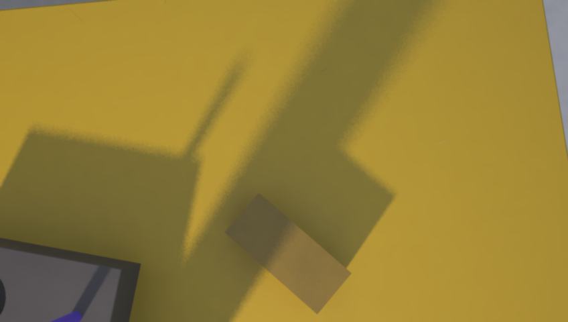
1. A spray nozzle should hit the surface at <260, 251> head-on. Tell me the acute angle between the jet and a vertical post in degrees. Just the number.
0
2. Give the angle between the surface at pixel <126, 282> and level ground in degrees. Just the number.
90
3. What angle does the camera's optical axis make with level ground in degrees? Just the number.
83
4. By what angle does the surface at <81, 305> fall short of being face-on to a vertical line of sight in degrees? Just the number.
0
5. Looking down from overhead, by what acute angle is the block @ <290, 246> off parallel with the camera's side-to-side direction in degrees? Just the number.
41
